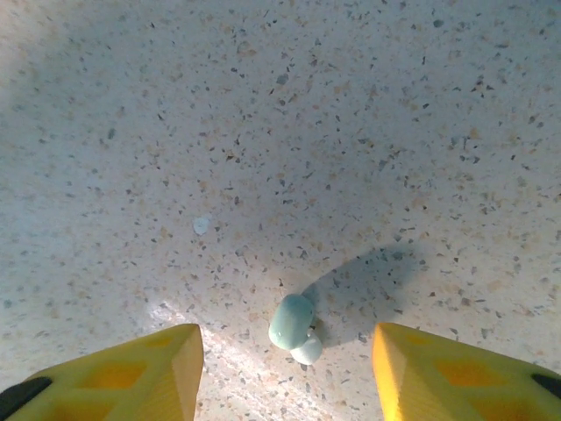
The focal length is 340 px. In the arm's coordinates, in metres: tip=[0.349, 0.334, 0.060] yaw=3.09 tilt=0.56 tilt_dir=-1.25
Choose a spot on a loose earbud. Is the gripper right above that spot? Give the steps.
Loose earbud: at (294, 326)
Where the gripper would land: (309, 309)
Error right in the image ~ -0.006 m
Error up in the image ~ -0.006 m
Image right, in the arm's axes = (cos(yaw), sin(yaw)) = (cos(3.09), sin(3.09)) = (-0.999, 0.052)
Image up, in the arm's axes = (-sin(yaw), cos(yaw)) = (-0.052, -0.999)
Move = error right * image right + error up * image up = -0.006 * (-0.999, 0.052) + (-0.006) * (-0.052, -0.999) = (0.006, 0.006) m
Target = tip + move = (0.349, 0.334) + (0.006, 0.006) = (0.355, 0.340) m
Distance to move = sqrt(0.006**2 + 0.006**2) = 0.008 m
Lined up (within 0.02 m)? 0.008 < 0.02, so yes
